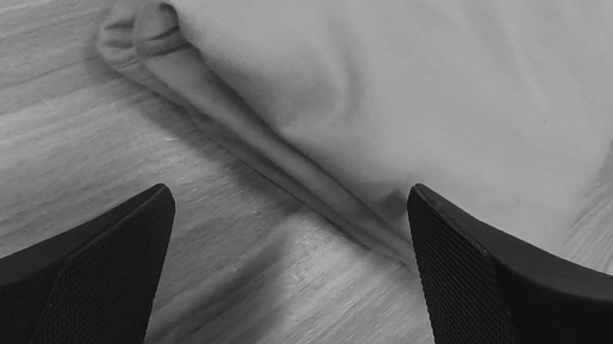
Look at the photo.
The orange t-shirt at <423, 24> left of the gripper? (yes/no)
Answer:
No
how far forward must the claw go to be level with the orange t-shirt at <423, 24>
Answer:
56 millimetres
